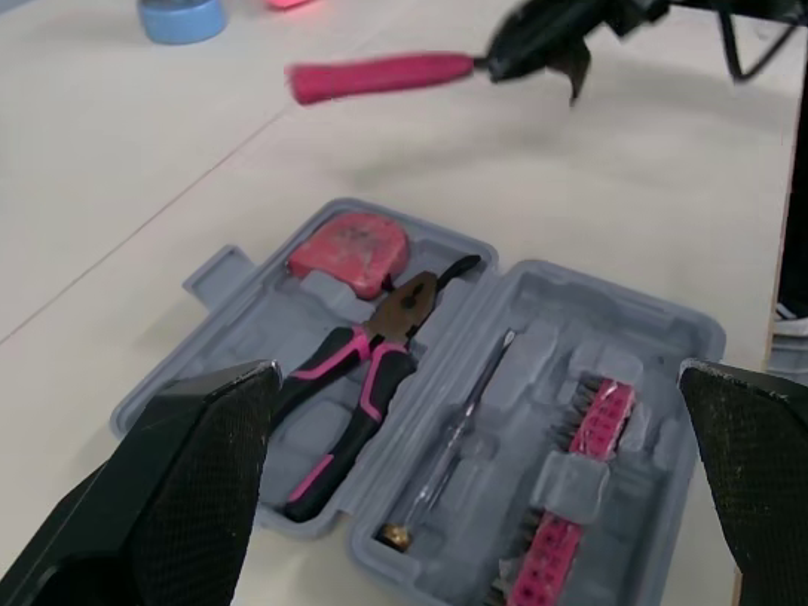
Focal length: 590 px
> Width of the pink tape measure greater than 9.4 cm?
nope
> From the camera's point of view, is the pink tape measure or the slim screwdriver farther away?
pink tape measure
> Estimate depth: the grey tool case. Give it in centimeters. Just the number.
31.9
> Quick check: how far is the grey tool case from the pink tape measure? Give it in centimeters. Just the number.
17.8
